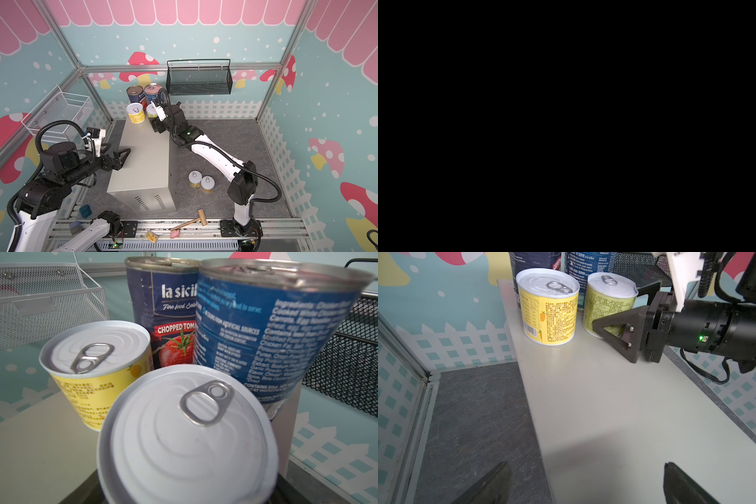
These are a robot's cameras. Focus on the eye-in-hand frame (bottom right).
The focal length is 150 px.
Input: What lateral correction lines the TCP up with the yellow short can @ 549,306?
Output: Left by 1.5 inches.
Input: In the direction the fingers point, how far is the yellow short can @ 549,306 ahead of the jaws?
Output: 5.1 inches.
